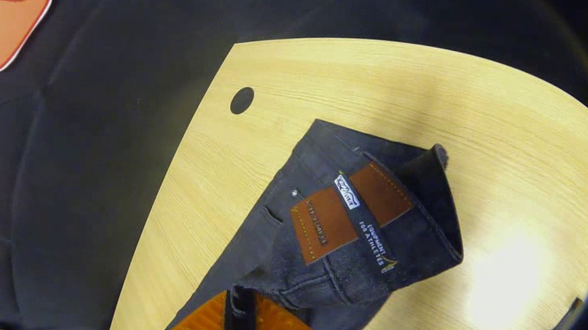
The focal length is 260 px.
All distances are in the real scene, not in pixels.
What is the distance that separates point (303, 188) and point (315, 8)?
0.475 m

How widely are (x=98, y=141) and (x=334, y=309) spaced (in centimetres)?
44.7

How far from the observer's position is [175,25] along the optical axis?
36.9 cm

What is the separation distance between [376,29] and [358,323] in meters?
0.668

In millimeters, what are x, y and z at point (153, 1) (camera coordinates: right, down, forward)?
(-216, -340, 309)

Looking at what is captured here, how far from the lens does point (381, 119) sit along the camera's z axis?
259 millimetres

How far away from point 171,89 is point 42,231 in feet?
1.334

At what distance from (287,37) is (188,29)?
0.222m

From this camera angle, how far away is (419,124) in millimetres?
232

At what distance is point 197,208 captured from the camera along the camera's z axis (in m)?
0.387

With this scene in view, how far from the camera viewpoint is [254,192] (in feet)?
1.066

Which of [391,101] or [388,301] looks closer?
[388,301]

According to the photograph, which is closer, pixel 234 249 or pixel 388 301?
pixel 388 301

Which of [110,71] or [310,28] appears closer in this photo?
[110,71]

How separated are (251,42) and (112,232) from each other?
546 mm

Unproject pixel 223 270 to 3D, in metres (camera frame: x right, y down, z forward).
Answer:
(-0.089, 0.159, 0.301)

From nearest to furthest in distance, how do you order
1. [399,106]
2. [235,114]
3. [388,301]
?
[388,301], [399,106], [235,114]

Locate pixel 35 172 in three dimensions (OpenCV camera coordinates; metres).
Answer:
(-0.411, 0.000, 0.253)

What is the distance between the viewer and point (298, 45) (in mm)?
379

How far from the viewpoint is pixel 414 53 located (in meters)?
0.257

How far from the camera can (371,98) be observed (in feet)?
0.900

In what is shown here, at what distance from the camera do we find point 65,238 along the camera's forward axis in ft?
1.079

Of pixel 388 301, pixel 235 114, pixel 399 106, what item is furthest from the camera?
pixel 235 114
